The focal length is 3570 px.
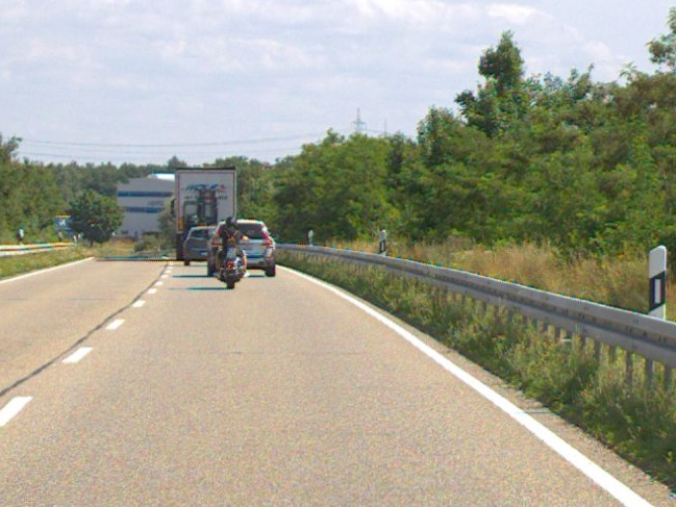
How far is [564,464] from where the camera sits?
21241 mm

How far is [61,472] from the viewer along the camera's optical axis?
20635 millimetres

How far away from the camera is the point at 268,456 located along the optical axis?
2184 cm

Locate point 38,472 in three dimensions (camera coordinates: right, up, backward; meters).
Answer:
(-1.73, -1.25, -20.62)

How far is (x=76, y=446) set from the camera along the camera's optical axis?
74.9 ft

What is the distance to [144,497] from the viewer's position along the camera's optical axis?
1892 centimetres

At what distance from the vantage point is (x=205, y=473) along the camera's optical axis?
2066cm

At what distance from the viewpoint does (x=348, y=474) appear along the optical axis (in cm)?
2048

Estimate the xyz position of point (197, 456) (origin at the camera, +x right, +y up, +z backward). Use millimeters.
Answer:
(-862, -1233, -21817)

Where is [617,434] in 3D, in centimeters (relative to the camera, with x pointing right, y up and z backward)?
(189, -122, -2410)

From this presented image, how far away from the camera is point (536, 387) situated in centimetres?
3018

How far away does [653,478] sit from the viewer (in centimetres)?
1981
